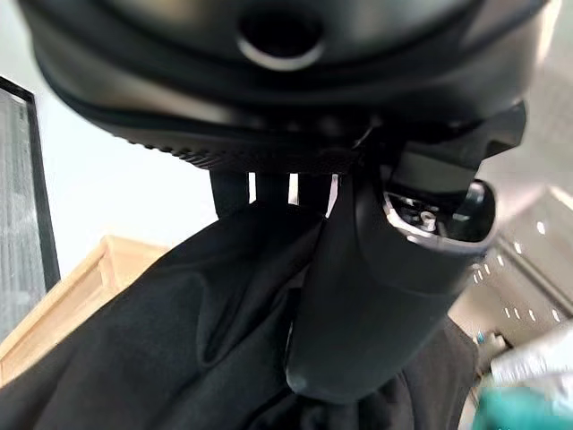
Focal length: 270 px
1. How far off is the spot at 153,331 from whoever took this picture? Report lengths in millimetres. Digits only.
93
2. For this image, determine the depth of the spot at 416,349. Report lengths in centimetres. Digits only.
7.6
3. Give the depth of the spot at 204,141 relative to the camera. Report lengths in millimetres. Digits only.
63
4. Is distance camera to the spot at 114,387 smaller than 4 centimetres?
no
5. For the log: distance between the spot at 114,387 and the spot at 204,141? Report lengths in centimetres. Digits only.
8.2
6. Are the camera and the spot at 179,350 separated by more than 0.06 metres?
yes
